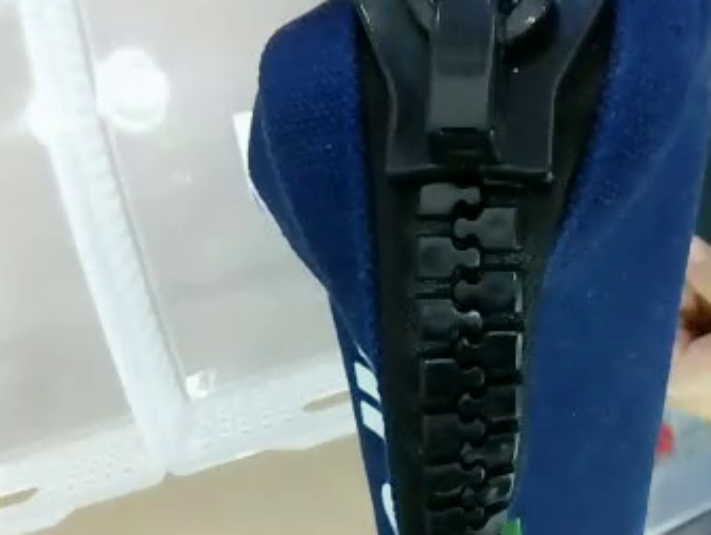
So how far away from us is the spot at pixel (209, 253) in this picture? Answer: About 45.3 cm
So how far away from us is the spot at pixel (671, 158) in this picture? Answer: About 9.6 cm
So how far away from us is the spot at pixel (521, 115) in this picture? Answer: About 8.4 cm
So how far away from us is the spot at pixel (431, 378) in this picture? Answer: About 9.1 cm
